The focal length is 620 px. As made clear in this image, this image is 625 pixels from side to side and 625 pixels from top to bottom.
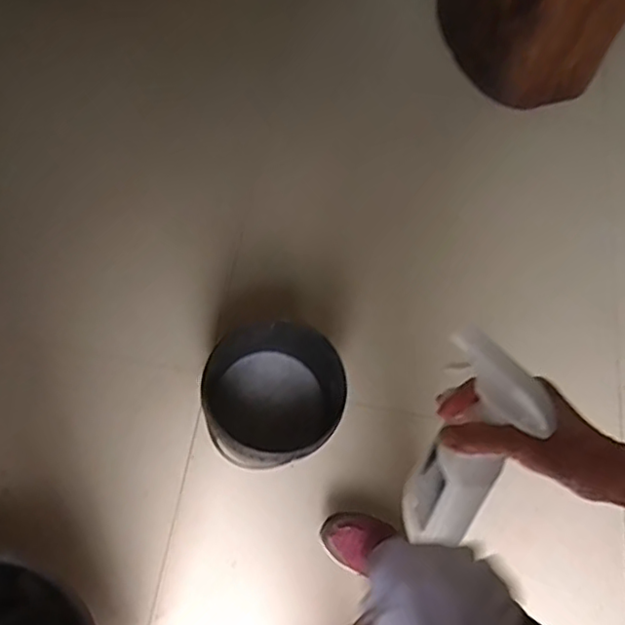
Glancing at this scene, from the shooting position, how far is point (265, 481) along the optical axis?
106.5cm

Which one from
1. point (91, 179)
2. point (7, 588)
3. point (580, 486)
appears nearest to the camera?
point (580, 486)

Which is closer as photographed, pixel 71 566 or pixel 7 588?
pixel 7 588

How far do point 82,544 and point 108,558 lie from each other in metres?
0.050

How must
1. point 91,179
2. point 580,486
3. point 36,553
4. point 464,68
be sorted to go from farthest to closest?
point 464,68 > point 91,179 > point 36,553 > point 580,486

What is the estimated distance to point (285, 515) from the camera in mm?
1054

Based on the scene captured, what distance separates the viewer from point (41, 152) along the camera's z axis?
1297mm

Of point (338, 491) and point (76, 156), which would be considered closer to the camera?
point (338, 491)

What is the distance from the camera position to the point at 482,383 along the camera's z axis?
421 millimetres

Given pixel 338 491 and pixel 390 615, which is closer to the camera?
pixel 390 615

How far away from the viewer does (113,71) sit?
4.645 feet

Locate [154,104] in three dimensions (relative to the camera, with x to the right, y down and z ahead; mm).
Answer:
(-375, -493, 1465)

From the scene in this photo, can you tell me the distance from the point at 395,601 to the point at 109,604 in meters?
0.865

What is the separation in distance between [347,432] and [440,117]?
900 mm

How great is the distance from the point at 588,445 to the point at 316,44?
1607 millimetres

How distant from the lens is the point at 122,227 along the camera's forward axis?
1289 mm

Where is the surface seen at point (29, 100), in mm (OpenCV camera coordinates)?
(-594, -444, 1297)

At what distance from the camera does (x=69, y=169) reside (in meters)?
1.311

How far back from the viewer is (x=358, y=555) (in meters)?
0.981

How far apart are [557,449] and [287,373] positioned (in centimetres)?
74.1

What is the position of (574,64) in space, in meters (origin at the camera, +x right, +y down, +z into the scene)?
(0.643, -0.607, 1.510)

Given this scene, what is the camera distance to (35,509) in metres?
1.034

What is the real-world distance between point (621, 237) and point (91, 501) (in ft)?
4.648
